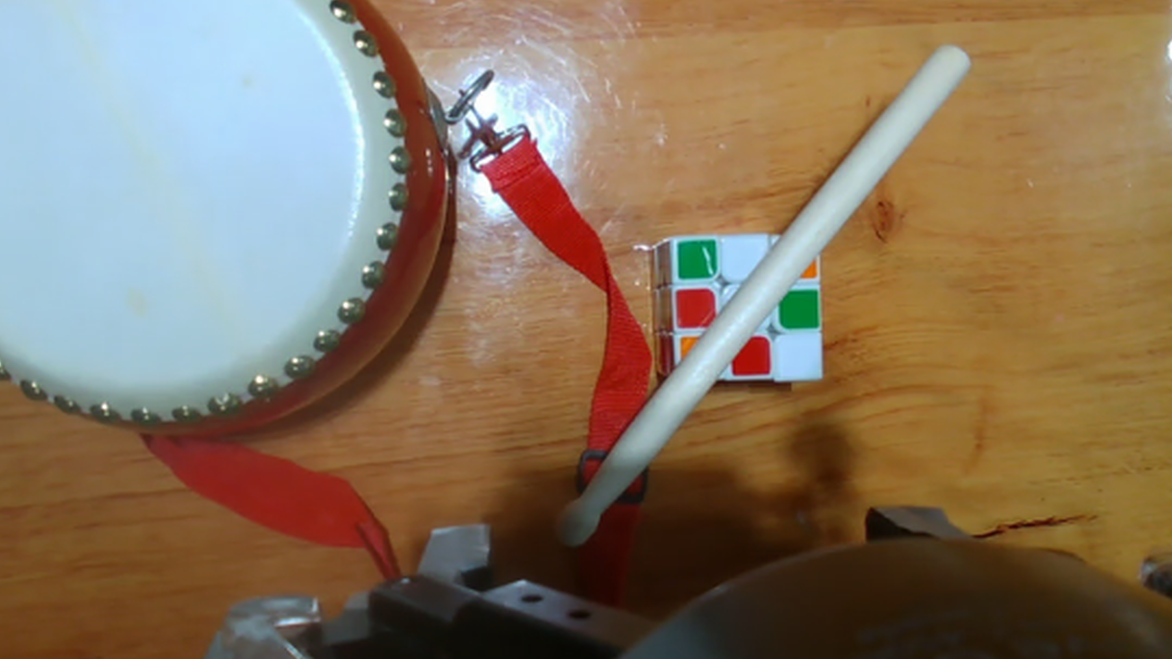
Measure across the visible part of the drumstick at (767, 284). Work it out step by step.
Real size ≈ 23.7 cm
Opposite edges: (561, 538), (960, 49)
Size in pixels = sqrt((960 - 561)^2 + (538 - 49)^2) = 631 px
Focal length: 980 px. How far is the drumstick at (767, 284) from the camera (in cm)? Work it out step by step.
Distance = focal length * real size / size in pixels = 980 * 23.7 / 631 = 36.8 cm
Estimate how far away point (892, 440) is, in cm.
42.5
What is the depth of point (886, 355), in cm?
42.4
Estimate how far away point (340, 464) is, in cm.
42.5
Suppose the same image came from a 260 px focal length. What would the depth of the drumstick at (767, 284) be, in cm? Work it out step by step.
Distance = focal length * real size / size in pixels = 260 * 23.7 / 631 = 9.8 cm
